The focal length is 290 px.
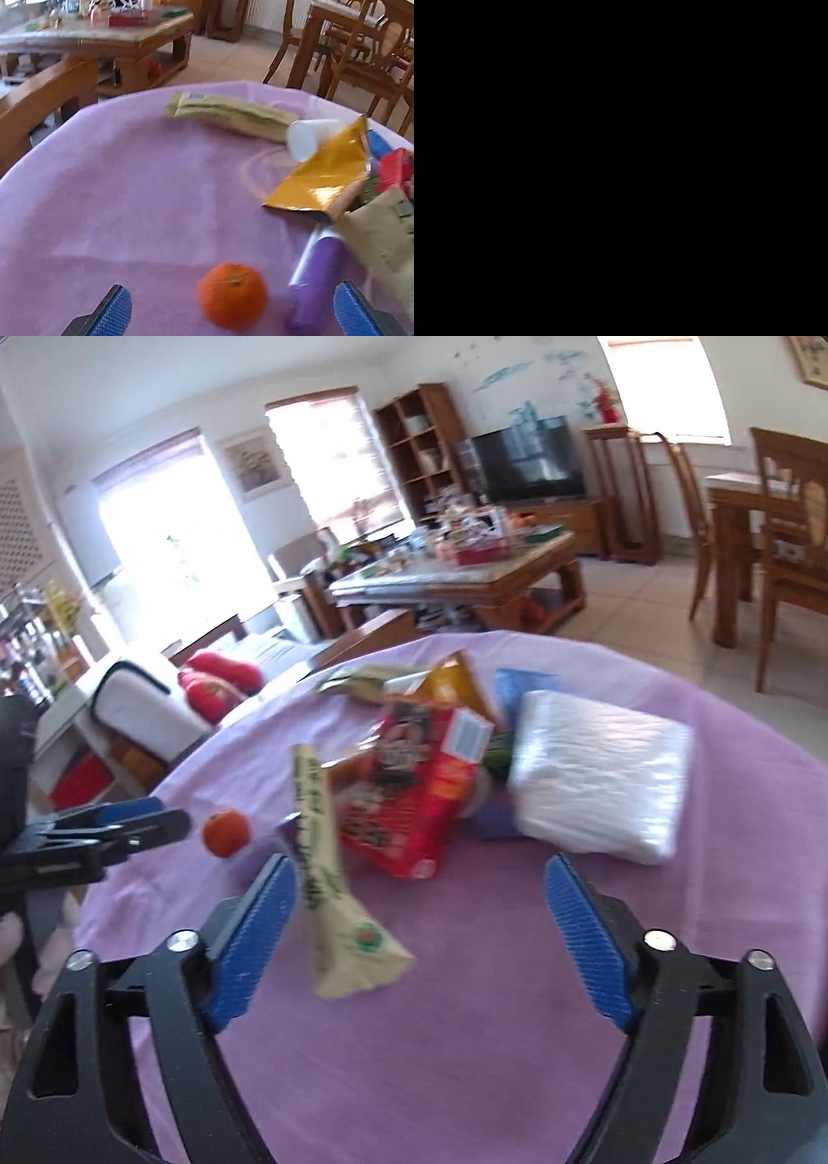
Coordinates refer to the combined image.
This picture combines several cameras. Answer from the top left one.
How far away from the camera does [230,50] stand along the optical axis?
2.702 metres

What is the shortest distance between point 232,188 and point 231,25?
3.281m

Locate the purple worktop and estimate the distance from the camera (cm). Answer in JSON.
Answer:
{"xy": [129, 198], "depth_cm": 20.7}

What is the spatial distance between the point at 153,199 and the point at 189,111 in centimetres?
9.9

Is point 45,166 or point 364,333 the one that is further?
point 45,166

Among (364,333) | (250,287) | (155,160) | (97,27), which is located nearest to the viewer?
(364,333)

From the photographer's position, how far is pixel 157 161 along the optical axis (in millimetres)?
237

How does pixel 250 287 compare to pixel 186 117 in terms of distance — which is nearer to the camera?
pixel 250 287

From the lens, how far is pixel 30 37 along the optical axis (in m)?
1.573

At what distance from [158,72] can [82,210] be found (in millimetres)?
1814

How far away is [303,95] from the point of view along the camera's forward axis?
1.150ft

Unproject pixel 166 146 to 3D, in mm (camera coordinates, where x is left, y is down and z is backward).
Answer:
(36, -19, -252)

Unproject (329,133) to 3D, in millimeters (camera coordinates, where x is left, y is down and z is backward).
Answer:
(-113, -35, -250)

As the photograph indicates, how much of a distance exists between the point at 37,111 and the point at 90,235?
72.5 cm

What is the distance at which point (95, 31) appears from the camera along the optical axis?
58.29 inches

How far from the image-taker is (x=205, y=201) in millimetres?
211

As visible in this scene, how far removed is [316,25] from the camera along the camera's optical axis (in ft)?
5.222

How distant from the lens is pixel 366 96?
2371 mm
